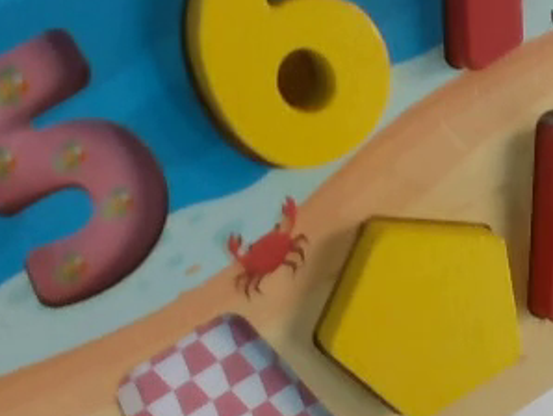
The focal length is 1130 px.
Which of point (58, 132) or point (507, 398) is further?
point (507, 398)

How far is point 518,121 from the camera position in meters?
0.19

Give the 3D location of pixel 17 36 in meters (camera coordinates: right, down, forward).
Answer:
(-0.039, -0.026, 0.174)

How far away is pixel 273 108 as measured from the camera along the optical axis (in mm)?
176

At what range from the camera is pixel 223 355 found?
0.636 ft

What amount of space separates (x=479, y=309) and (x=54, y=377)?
72mm

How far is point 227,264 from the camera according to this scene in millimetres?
188

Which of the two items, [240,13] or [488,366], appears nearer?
[240,13]

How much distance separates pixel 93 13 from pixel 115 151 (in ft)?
0.07

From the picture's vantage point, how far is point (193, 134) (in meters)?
0.18

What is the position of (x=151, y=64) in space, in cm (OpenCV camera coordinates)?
(-2.0, -2.3, 17.9)

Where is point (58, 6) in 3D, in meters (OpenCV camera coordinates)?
(-0.033, -0.031, 0.174)

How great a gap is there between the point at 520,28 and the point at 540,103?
0.02 metres

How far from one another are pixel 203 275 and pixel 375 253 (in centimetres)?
2.9

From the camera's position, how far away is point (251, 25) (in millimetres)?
172

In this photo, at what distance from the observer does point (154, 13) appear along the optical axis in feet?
0.58

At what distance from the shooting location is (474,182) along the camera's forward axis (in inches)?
7.63

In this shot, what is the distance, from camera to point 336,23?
175 millimetres

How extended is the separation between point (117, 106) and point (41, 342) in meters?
0.04
